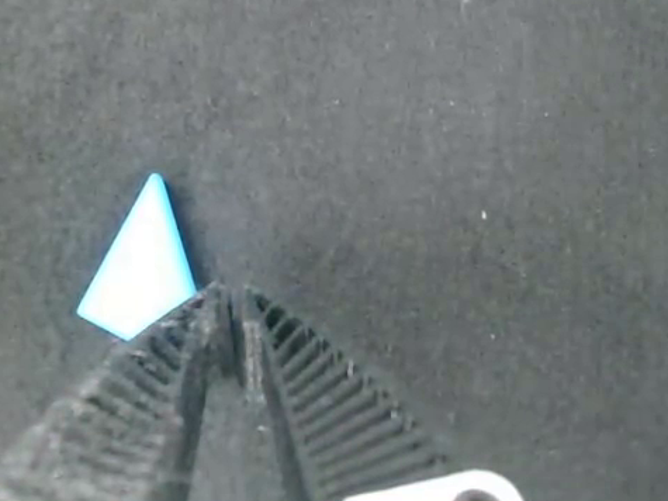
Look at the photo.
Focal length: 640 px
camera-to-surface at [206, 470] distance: 5.8 in
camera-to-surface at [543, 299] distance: 6.3 in
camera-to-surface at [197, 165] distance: 5.7 in
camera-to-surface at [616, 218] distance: 6.4 in
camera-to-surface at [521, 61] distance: 6.2 in
